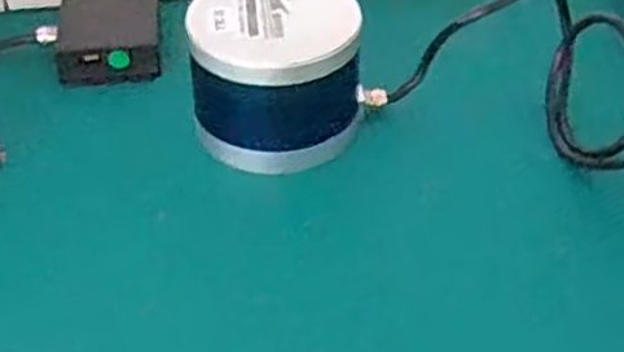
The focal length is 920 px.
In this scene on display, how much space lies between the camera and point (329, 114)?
1.786 ft

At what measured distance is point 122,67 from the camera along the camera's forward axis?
0.59 metres

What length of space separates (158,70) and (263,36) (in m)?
0.13

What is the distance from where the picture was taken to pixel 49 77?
0.61 metres

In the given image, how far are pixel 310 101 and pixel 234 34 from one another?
6.5 centimetres

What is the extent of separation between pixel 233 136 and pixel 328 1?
3.77 inches

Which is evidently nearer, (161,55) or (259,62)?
(259,62)

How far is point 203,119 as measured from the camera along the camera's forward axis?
0.54 meters

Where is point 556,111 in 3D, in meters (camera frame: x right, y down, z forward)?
(0.148, -0.039, 0.560)

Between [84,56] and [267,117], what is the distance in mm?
139

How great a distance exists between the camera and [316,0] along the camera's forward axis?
0.53m

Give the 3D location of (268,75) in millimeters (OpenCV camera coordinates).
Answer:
(-23, -54, 494)

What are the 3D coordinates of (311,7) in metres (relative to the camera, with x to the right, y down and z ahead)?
(0.000, -0.097, 0.525)

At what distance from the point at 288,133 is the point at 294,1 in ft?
0.25

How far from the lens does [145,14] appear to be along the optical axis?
621 mm

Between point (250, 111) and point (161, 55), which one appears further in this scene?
point (161, 55)

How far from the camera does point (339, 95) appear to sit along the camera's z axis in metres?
0.55

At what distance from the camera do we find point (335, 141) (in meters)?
0.55

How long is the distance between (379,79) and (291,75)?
23.6 cm

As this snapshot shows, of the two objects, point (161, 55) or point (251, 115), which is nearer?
point (251, 115)

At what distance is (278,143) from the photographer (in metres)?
0.54
